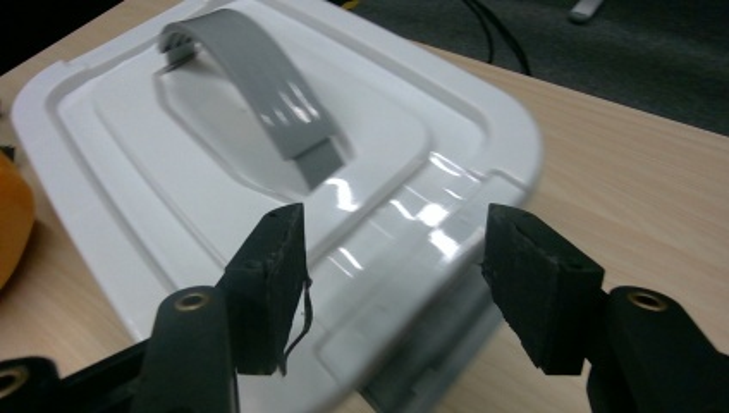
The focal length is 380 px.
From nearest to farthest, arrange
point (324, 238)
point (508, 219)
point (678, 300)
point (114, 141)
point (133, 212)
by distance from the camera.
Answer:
point (508, 219), point (324, 238), point (133, 212), point (114, 141), point (678, 300)

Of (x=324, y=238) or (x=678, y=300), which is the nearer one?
(x=324, y=238)

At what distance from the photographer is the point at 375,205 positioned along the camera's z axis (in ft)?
0.544

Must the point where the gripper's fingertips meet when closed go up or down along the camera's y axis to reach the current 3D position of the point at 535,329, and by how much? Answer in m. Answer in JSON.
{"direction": "down", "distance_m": 0.019}

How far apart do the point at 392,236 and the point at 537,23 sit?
1.573 m

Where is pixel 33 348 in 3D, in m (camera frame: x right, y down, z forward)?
(-0.233, 0.100, 0.262)

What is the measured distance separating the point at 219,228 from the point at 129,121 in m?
0.094

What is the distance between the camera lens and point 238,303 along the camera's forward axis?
0.070 meters

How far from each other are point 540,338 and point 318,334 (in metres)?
0.073

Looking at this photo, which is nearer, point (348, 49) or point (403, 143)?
point (403, 143)

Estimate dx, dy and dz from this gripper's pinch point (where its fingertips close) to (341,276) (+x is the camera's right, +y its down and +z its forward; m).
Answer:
(-0.018, 0.021, 0.034)

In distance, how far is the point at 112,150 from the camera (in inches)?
7.86

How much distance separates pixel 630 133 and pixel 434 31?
1287mm

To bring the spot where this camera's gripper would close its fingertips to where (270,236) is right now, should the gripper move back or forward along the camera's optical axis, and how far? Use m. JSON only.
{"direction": "back", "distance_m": 0.031}

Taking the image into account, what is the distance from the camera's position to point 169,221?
175 mm

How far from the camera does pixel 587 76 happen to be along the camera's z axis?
1236 millimetres

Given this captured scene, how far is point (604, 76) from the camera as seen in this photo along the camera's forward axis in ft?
4.029

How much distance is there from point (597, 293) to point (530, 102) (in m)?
0.312

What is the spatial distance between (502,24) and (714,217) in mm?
1385

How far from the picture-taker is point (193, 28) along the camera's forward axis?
0.175m

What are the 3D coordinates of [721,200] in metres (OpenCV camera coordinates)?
(0.259, -0.004, 0.269)

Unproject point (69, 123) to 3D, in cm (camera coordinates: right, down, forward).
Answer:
(-16.9, -4.8, 21.3)

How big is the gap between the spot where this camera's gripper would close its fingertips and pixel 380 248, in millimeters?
43

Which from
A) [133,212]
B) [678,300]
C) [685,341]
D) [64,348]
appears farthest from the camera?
[64,348]

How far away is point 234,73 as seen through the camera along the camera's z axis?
6.42 inches

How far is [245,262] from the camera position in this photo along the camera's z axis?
0.071 metres

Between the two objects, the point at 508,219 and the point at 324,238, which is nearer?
the point at 508,219
